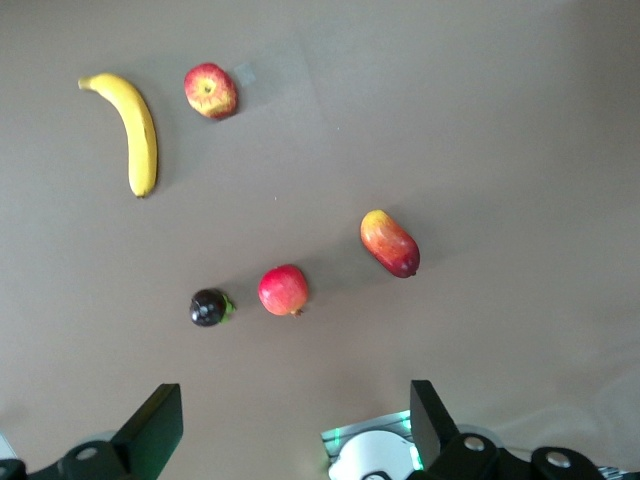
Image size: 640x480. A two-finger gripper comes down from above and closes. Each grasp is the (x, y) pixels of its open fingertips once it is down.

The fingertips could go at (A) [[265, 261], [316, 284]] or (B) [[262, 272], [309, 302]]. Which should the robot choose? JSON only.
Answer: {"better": "B", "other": "slips"}

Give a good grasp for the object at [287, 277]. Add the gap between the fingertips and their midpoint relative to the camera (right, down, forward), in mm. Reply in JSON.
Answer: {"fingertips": [[258, 279], [309, 300]], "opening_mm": 89, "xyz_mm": [-63, 74, 626]}

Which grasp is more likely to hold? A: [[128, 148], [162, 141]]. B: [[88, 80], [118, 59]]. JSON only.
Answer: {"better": "A", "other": "slips"}

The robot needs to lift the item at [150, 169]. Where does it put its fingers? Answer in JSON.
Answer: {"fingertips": [[126, 137], [160, 122]]}

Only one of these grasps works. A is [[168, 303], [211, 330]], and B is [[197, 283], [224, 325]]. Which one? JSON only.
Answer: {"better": "B", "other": "slips"}

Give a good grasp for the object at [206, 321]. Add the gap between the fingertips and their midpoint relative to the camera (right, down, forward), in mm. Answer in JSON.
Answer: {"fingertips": [[189, 291], [231, 319]], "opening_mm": 85, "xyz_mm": [-188, 102, 648]}

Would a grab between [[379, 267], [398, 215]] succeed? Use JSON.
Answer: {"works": true}

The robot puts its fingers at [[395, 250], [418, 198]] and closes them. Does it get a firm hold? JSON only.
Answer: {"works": false, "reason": "finger_hits_object"}

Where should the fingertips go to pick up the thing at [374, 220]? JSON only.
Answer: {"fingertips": [[371, 261], [409, 225]]}

